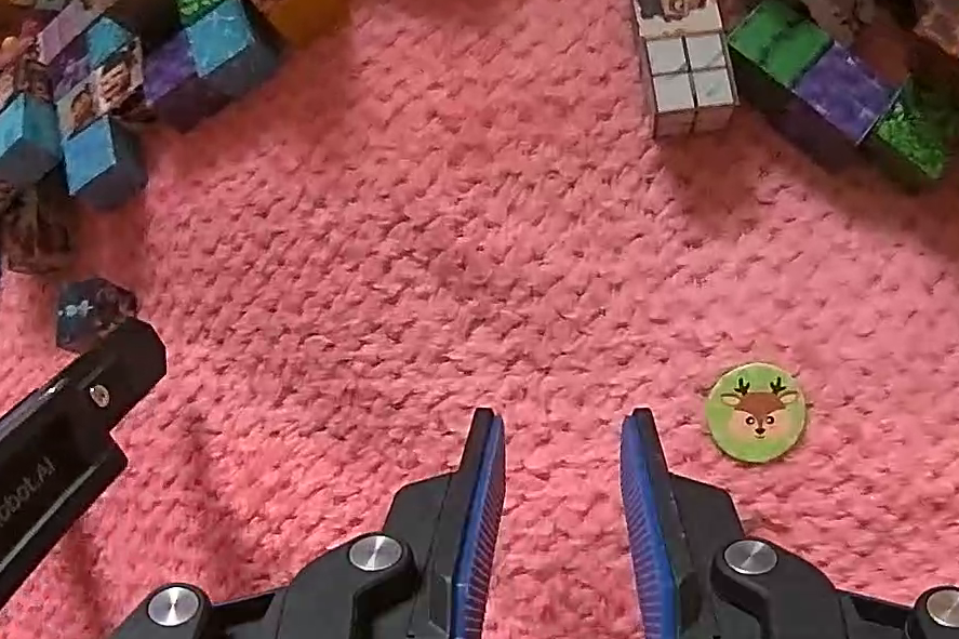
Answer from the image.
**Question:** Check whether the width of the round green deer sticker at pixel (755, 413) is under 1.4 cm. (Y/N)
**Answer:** N.

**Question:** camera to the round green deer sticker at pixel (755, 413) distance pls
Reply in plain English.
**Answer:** The distance from the camera to the round green deer sticker at pixel (755, 413) is 5.9 in.

